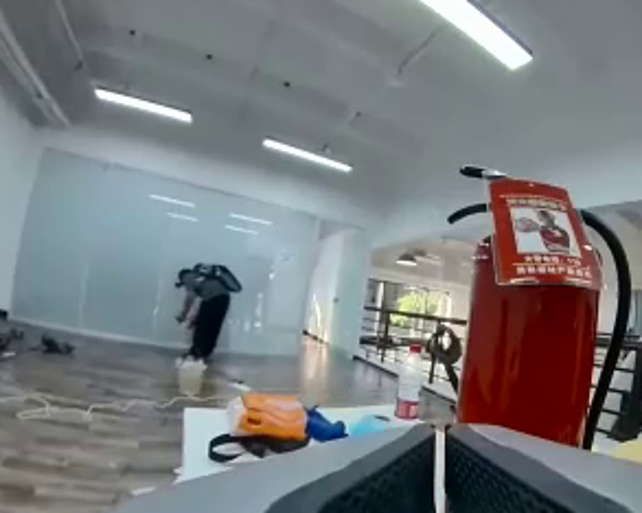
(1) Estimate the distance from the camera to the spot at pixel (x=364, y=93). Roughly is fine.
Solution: 4.2 m.
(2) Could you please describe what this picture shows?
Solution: A red fire extinguisher, a bottle and an orange item stand in front of a gripper in a large room with a wooden-looking floor, where a person is bending over in the background.
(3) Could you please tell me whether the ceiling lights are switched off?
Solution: No, they are on.
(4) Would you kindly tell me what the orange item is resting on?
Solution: The orange item is resting on a white surface.
